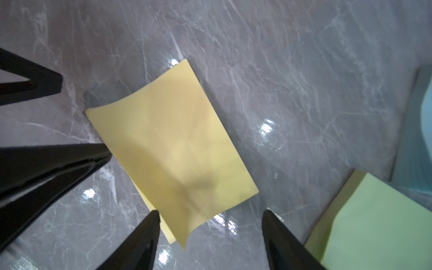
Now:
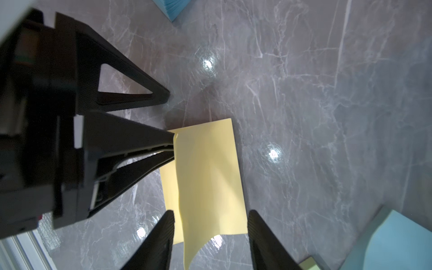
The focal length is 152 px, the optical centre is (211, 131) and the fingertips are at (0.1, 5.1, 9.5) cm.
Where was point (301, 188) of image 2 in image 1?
[317, 90]
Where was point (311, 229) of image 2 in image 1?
[345, 136]
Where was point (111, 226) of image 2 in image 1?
[98, 244]
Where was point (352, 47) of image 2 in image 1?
out of view
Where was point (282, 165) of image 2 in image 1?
[284, 69]
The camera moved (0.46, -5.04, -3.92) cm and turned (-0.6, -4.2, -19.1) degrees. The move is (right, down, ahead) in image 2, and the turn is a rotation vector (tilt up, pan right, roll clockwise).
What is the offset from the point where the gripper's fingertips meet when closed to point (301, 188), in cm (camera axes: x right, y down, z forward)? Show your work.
Match in image 1: (317, 90)
Lens distortion: small, but non-square pixels can throw off triangulation
Depth ≈ 14.1 cm
Right of the camera ≈ 8.4 cm
Down from the camera ≈ 4.9 cm
Offset = (right, down, depth) - fingertips = (8.4, 4.9, 14.1) - (0.1, 5.1, 9.5) = (8.3, -0.2, 4.6) cm
Between the fingers? no
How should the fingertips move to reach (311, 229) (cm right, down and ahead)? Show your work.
Match in image 1: (345, 136)
Lens distortion: small, but non-square pixels can throw off triangulation
Depth ≈ 14.0 cm
Right of the camera ≈ 9.2 cm
Down from the camera ≈ 8.5 cm
Offset = (right, down, depth) - fingertips = (9.2, 8.5, 14.0) - (0.1, 5.1, 9.5) = (9.1, 3.4, 4.5) cm
Between the fingers? no
